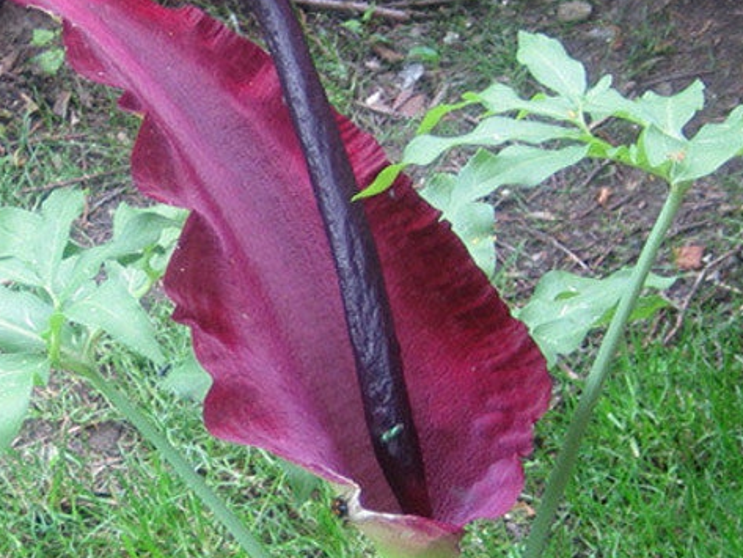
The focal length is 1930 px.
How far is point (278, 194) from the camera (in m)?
0.966
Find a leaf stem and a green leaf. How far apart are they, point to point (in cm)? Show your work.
Leaf stem: pixel (563, 480), depth ~ 94.6 cm
Green leaf: pixel (486, 139), depth ~ 97.4 cm
Gap in the image plane ~ 17.3 cm
Depth gap = 97.4 - 94.6 = 2.8 cm
Straight-line distance = sqrt(gap in the image plane**2 + depth gap**2) = sqrt(17.3**2 + 2.8**2) = 17.5 cm
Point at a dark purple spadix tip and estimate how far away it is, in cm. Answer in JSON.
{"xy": [330, 201], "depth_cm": 91.8}
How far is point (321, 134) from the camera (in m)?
0.922
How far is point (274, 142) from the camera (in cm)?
97.6
